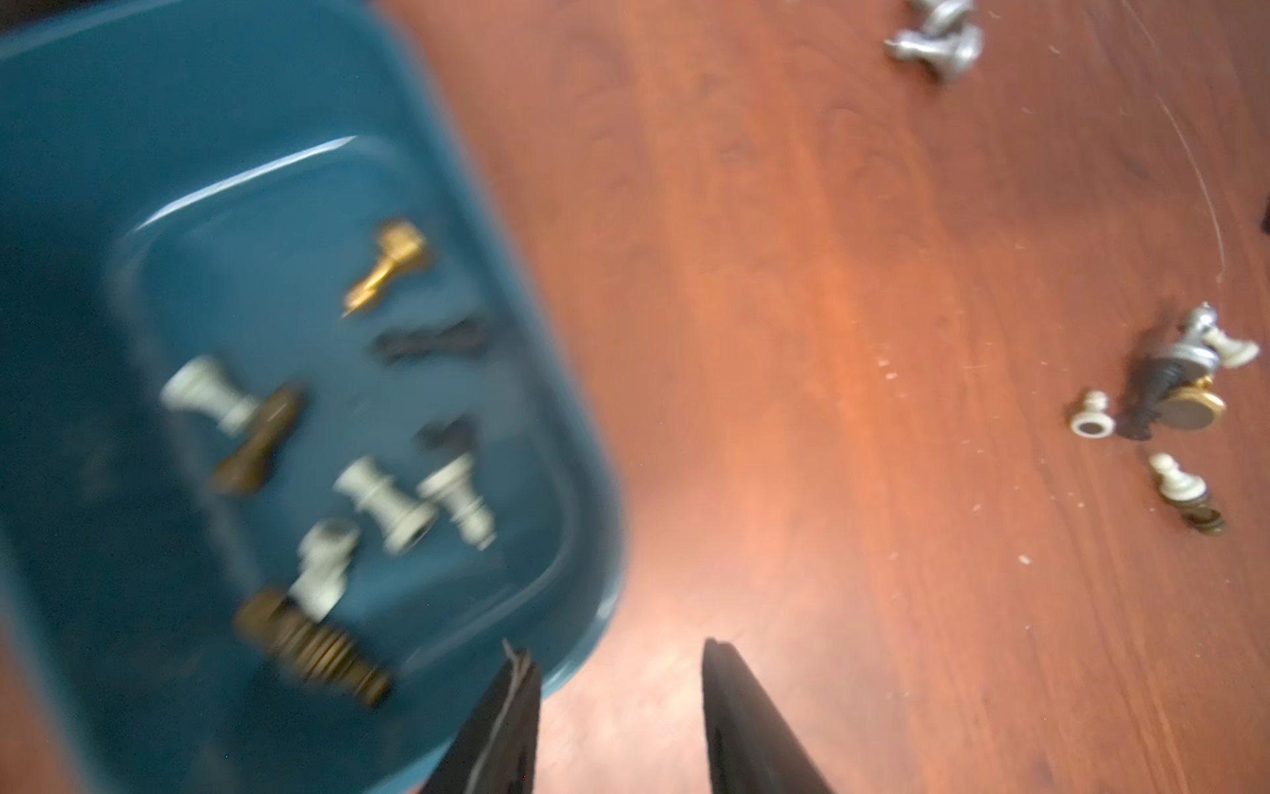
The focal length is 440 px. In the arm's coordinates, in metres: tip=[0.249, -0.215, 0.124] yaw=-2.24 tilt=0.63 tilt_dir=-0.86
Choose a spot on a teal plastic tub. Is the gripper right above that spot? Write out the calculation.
Teal plastic tub: at (218, 136)
Spot straight below the gripper: (608, 599)
Offset right in the picture ≈ -0.157 m
Offset up in the picture ≈ 0.166 m
Picture right, in the arm's axes = (cos(yaw), sin(yaw)) = (cos(-2.24), sin(-2.24)) = (-0.620, -0.784)
Picture up, in the arm's axes = (-sin(yaw), cos(yaw)) = (0.784, -0.620)
Move = offset right × picture right + offset up × picture up = -0.157 × (-0.620, -0.784) + 0.166 × (0.784, -0.620) = (0.227, 0.020) m
Target = tip + move = (0.249, -0.215) + (0.227, 0.020) = (0.476, -0.195) m
Distance to move = √(0.227² + 0.020²) = 0.228 m
Lined up (within 0.02 m)? 0.228 ≥ 0.02, so no
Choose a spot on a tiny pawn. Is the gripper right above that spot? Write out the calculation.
Tiny pawn: at (1091, 423)
Spot straight below the gripper: (608, 599)
Offset right in the picture ≈ 0.271 m
Offset up in the picture ≈ 0.060 m
Picture right, in the arm's axes = (cos(yaw), sin(yaw)) = (cos(-2.24), sin(-2.24)) = (-0.620, -0.784)
Picture up, in the arm's axes = (-sin(yaw), cos(yaw)) = (0.784, -0.620)
Move = offset right × picture right + offset up × picture up = 0.271 × (-0.620, -0.784) + 0.060 × (0.784, -0.620) = (-0.121, -0.250) m
Target = tip + move = (0.249, -0.215) + (-0.121, -0.250) = (0.128, -0.465) m
Distance to move = √((-0.121)² + (-0.250)²) = 0.278 m
Lined up (within 0.02 m)? 0.278 ≥ 0.02, so no
